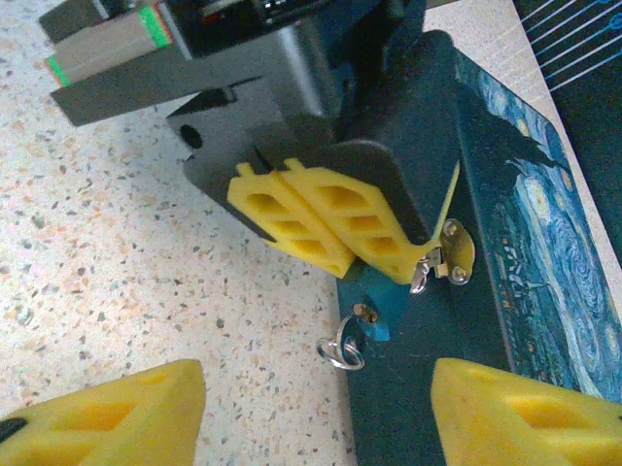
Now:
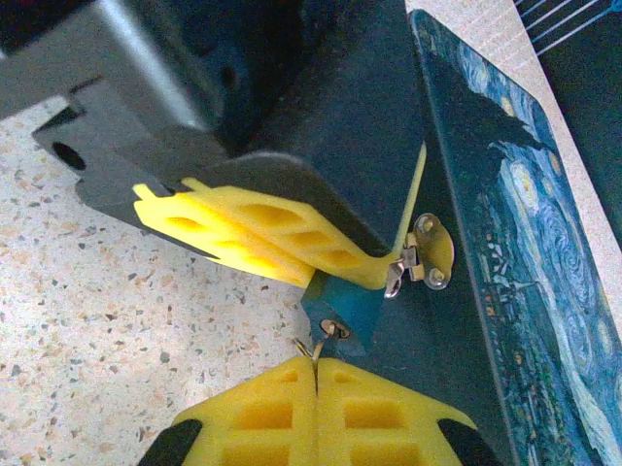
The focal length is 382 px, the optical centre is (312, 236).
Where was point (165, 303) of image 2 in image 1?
[222, 276]
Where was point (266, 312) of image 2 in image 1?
[306, 295]
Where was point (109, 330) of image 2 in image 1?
[175, 293]
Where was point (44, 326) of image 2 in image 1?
[124, 282]
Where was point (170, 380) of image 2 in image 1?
[224, 344]
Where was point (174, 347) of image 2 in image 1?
[228, 315]
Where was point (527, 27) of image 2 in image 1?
[541, 65]
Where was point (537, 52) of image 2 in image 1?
[550, 89]
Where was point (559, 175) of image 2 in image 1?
[570, 191]
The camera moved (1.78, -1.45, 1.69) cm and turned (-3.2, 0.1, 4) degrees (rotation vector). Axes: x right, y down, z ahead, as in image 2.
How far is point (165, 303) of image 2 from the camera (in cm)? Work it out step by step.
Match in image 1: (222, 276)
Lens distortion: small
Without the rotation = (222, 276) rotated by (3.2, -0.1, -4) degrees = (224, 261)
Shift in x = 224 - 165 = 59 px
Pixels from centre = 224 - 312 = -88 px
Depth = (focal length · move right - pixels from centre · move ahead) / shift = (382 · 1.78 - (-88) · 1.69) / 59 = (679.96 - (-148.72)) / 59 = 828.68 / 59 = 14.0 cm
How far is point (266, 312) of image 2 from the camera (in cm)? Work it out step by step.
Match in image 1: (306, 295)
Lens distortion: small
Without the rotation = (306, 295) rotated by (3.2, -0.1, -4) degrees = (309, 274)
Shift in x = 309 - 266 = 43 px
Pixels from centre = 309 - 312 = -3 px
Depth = (focal length · move right - pixels from centre · move ahead) / shift = (382 · 1.78 - (-3) · 1.69) / 43 = (679.96 - (-5.07)) / 43 = 685.03 / 43 = 15.9 cm
